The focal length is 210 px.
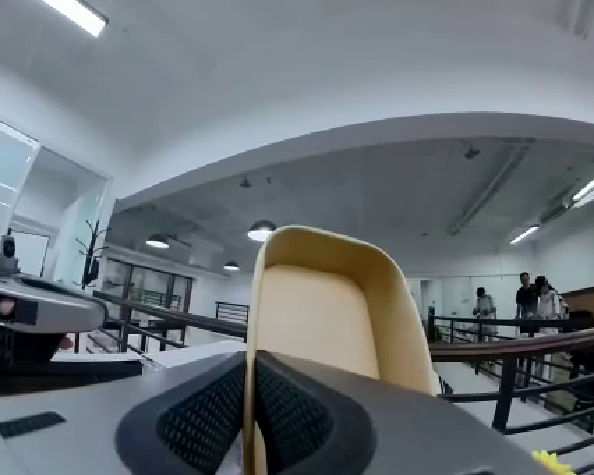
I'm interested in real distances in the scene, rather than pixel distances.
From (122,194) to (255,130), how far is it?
181.5 centimetres

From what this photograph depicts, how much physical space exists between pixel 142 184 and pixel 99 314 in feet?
7.489

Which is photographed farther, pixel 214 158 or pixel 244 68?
pixel 244 68

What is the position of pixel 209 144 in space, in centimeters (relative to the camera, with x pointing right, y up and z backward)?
(-68.8, 78.4, -156.3)

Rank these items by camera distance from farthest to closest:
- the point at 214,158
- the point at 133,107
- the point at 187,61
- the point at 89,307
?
the point at 133,107 → the point at 187,61 → the point at 214,158 → the point at 89,307

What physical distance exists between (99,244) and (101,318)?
7.968 feet

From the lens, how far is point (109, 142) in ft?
5.912

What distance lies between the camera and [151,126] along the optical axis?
89.94 inches

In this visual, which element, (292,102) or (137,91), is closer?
(292,102)

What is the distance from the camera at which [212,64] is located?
1.886m

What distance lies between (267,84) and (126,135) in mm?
1944

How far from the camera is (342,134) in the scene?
1.221m

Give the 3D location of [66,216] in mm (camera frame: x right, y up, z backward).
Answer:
(-2673, 313, -1585)

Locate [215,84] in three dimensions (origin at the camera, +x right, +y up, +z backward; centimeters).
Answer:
(-81.9, 171.2, -193.5)

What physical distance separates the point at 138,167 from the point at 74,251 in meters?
1.278

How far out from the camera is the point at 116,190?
6.178 feet

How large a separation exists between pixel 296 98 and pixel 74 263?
2778 mm

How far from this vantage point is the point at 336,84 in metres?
1.310

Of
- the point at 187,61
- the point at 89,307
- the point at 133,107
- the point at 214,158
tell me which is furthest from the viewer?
the point at 133,107

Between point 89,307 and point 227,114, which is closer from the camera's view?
point 89,307

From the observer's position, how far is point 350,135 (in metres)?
1.228

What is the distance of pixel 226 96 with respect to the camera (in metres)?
1.740

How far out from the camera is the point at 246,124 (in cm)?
147.8
